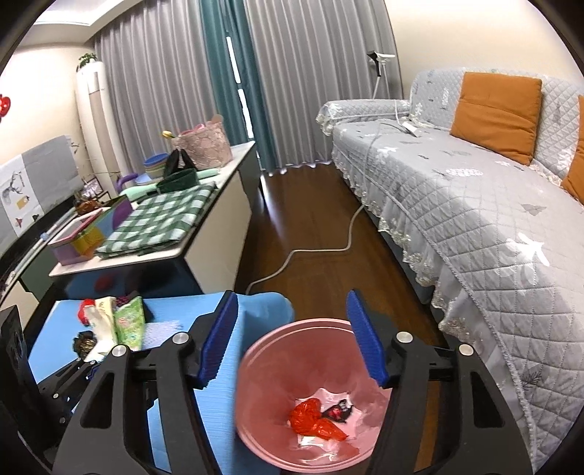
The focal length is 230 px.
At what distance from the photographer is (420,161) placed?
520 millimetres

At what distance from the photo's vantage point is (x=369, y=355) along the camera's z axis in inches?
3.17

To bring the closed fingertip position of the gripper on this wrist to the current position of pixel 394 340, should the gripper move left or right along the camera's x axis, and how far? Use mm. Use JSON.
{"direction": "right", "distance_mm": 39}

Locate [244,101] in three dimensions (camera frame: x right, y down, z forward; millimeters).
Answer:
(-441, -1284, 1754)

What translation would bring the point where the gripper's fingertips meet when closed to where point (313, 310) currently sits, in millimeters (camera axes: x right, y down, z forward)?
(68, 188, 564)

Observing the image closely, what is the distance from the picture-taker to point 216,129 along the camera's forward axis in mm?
777

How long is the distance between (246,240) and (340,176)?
3.199ft

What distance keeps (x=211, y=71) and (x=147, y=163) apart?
1.427 meters

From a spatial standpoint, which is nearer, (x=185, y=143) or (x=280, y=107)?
(x=185, y=143)

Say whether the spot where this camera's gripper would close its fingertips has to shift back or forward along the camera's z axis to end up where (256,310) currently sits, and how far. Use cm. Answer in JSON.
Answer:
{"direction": "forward", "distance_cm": 26.1}

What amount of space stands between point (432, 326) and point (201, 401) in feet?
2.063

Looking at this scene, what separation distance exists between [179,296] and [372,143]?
2.749 feet

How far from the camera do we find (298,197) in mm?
1470

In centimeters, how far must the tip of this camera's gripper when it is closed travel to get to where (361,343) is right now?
5.0

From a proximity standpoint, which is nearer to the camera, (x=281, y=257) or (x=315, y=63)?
(x=281, y=257)

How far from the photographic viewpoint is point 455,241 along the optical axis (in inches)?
14.12

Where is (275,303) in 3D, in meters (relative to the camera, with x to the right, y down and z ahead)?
(-0.035, 0.135, 0.470)

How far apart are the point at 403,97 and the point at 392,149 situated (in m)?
1.612

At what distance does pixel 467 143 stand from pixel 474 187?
58.2cm

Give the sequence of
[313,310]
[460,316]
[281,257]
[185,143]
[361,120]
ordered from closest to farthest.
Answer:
[460,316], [313,310], [185,143], [281,257], [361,120]

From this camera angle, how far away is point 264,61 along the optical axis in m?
1.514

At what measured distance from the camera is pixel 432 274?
466 millimetres

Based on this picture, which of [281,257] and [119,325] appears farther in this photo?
[281,257]

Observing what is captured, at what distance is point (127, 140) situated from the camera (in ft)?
5.683

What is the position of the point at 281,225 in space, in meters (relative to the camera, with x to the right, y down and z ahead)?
(-0.054, -0.079, 1.185)

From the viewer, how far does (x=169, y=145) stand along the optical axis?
187.2 centimetres

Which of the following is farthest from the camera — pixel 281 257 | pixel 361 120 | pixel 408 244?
pixel 361 120
